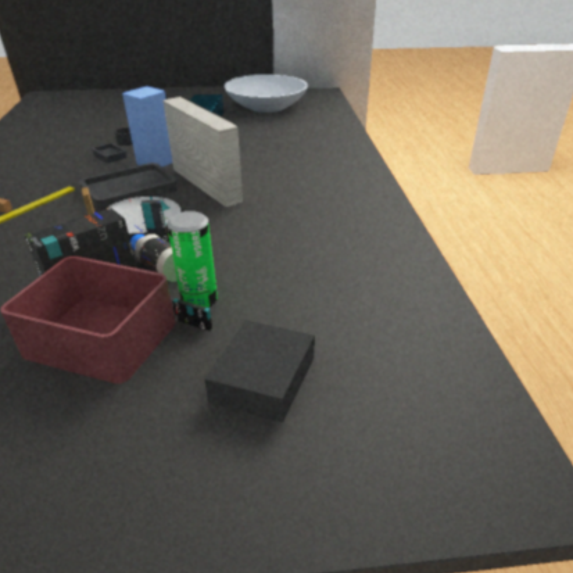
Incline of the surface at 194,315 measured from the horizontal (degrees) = 89
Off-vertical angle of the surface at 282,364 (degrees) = 90
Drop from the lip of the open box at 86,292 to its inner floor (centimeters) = 7
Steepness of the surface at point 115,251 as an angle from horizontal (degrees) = 90
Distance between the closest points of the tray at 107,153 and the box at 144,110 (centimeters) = 5
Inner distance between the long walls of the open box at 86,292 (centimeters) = 13
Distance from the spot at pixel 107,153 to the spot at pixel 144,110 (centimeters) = 19
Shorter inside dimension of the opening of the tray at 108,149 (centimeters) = 4
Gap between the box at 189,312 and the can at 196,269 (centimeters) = 2
